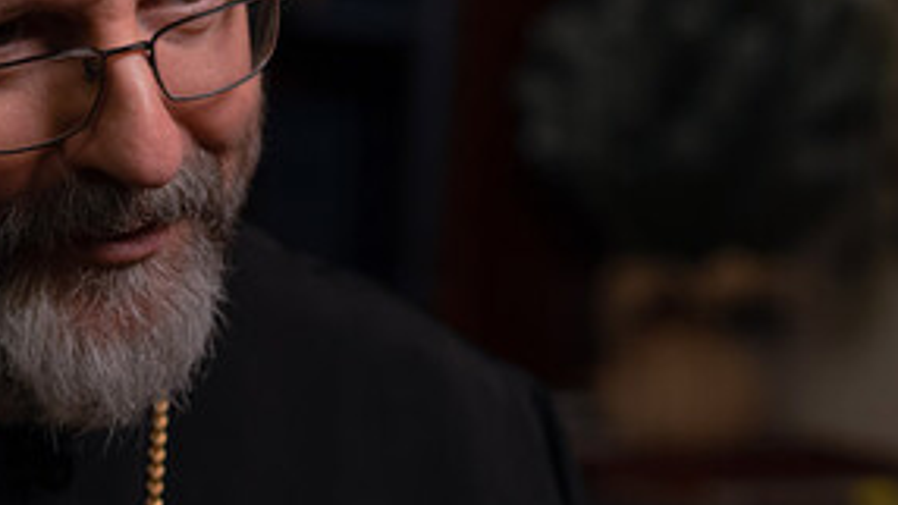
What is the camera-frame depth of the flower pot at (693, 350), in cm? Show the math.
Edge pixels: (596, 309), (794, 309)
Actual size across the line of sight ≈ 27.5 cm
Size in the image = 794 − 596 = 198 px
Focal length ≈ 2220 px
Depth = focal length × actual size ÷ size in the image = 2220 × 27.5 ÷ 198 = 308.3 cm
